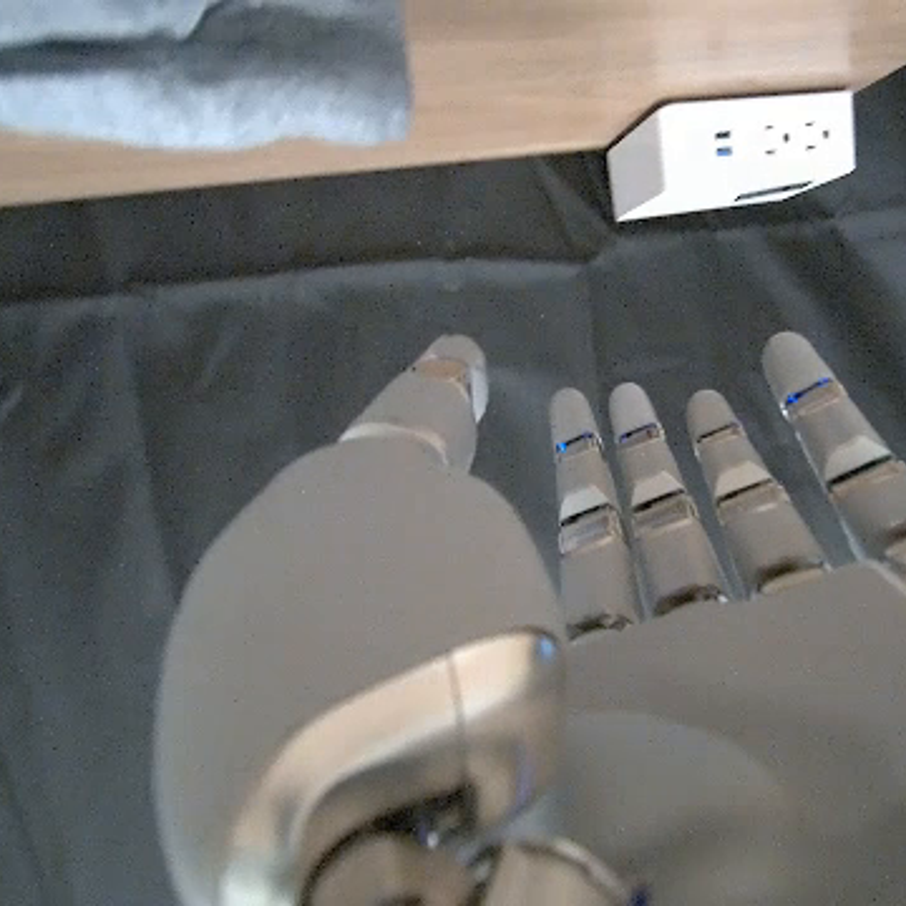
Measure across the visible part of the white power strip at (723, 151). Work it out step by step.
True size ≈ 16.0 cm
Opposite edges: (610, 166), (852, 135)
Apparent size = √((852 − 610)² + (166 − 135)²) = 244 px
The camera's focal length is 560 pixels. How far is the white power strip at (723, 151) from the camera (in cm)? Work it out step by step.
Depth = focal length × true size / apparent size = 560 × 16.0 / 244 = 36.7 cm
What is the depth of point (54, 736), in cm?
33.6
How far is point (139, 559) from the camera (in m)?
0.341
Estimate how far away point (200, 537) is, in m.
0.350
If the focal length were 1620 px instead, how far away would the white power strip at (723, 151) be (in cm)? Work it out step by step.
Depth = focal length × true size / apparent size = 1620 × 16.0 / 244 = 106.2 cm
